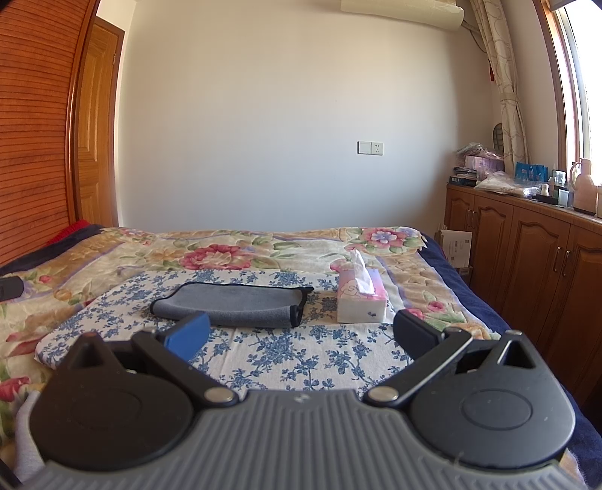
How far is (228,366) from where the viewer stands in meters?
0.374

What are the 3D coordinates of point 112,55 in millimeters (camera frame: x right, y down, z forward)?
(-1496, -1502, 1410)

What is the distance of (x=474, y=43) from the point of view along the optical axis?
1.416 m

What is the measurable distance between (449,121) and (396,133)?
0.429 meters

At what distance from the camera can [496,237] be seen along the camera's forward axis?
3.942 feet

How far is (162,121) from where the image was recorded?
171.3 cm

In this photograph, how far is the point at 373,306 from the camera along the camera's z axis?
48.5 cm

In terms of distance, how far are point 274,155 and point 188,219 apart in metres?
0.785

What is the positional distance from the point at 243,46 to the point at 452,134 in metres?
1.596

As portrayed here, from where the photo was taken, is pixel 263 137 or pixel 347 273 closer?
pixel 347 273

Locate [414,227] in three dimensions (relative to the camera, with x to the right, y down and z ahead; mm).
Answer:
(797, -141, 1876)

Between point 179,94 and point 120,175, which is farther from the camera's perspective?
point 120,175

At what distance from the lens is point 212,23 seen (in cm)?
148.6

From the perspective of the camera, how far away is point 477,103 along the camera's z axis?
5.177 feet

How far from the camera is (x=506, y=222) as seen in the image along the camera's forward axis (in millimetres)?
1108

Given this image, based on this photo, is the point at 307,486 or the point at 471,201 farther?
the point at 471,201

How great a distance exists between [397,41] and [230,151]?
1.438 m

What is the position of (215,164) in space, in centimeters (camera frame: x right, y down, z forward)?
(-60.1, -56.8, 180.8)

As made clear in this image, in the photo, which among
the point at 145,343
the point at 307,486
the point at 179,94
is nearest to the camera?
the point at 307,486

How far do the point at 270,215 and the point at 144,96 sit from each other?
54.29 inches

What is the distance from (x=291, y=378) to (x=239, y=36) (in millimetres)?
2083

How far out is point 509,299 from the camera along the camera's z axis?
3.505 feet

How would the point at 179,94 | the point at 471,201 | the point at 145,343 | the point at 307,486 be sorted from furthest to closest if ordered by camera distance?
the point at 179,94 → the point at 471,201 → the point at 145,343 → the point at 307,486
